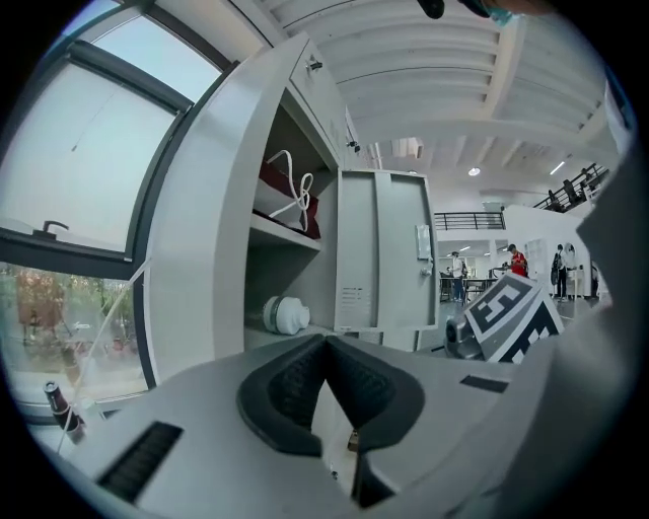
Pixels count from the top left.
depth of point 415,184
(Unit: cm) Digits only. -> 37.4
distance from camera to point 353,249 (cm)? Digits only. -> 36.6
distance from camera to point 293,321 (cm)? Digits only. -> 27.7
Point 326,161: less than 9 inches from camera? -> no
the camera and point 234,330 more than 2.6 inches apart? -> yes
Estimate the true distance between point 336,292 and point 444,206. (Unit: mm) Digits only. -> 6881
